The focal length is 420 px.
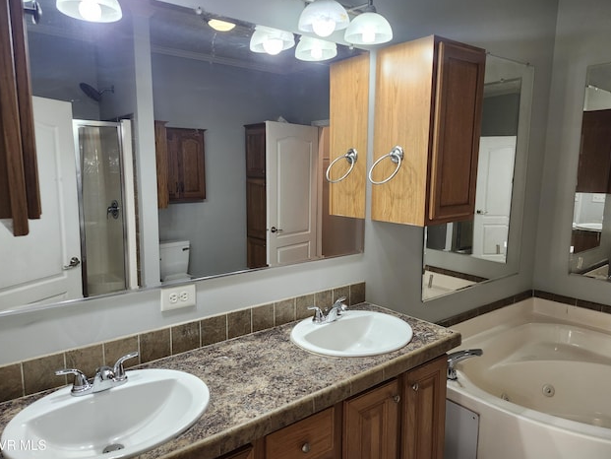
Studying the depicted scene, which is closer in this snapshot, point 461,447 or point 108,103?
point 108,103

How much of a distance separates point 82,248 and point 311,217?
0.96 metres

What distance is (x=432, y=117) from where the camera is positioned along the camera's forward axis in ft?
5.57

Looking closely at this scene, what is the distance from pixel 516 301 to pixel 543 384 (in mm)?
593

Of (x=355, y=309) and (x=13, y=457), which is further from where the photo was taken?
(x=355, y=309)

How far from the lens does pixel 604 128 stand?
8.89 ft

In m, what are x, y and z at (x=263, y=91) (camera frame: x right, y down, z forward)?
(-0.17, -0.56, 1.70)

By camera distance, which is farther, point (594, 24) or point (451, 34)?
point (594, 24)

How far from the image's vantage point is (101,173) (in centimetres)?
133

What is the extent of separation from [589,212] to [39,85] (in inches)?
122

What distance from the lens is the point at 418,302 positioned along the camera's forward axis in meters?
2.29

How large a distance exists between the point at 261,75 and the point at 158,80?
0.43 metres

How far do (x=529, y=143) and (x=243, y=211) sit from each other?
86.1 inches

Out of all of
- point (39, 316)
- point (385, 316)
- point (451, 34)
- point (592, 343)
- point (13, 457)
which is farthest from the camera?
point (592, 343)

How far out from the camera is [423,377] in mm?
1603

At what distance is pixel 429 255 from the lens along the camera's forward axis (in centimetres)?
231

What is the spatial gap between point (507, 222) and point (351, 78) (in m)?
1.59

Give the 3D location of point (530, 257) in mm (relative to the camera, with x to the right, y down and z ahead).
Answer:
(1636, 204, 3039)

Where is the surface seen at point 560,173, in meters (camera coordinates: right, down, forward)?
(1.77, -0.39, 2.90)

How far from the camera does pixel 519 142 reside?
280 cm

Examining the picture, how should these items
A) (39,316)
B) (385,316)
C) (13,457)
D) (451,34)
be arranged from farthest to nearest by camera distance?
(451,34) → (385,316) → (39,316) → (13,457)

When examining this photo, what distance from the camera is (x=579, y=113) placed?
2.80 metres

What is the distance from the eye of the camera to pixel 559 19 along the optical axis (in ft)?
9.39
